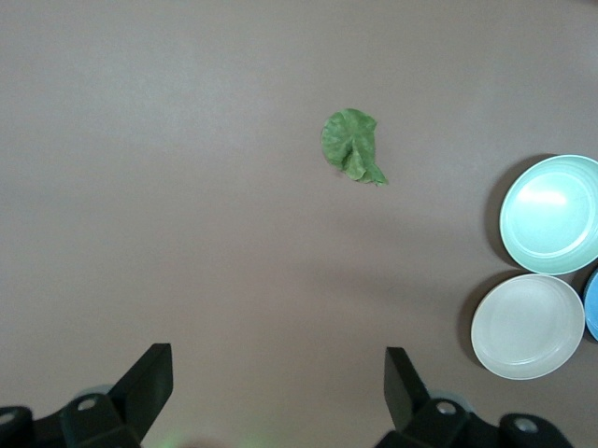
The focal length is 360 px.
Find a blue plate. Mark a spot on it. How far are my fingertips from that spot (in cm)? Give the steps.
Where the fingertips would meet: pixel (279, 364), depth ≈ 16.4 cm
Blue plate: pixel (548, 212), depth ≈ 59.4 cm
Ahead = object depth - fingertip depth = 59.4 - 16.4 = 43.0 cm
Right of the fingertips ≈ 41.9 cm
Down from the fingertips ≈ -8.8 cm
Total distance = √(ahead² + right² + down²) = √(43.0² + 41.9² + (-8.8)²) = 60.7 cm
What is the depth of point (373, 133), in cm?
56.7
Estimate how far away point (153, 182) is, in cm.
58.1
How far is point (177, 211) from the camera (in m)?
0.591
